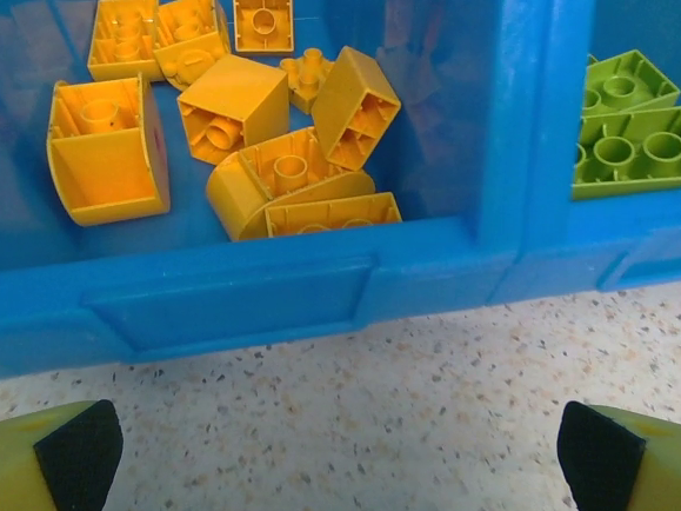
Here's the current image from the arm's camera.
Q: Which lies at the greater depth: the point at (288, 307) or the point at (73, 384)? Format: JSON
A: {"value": "point at (73, 384)"}
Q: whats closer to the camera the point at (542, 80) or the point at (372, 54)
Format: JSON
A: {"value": "point at (542, 80)"}
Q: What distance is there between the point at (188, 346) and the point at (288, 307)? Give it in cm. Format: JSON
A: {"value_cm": 3.3}
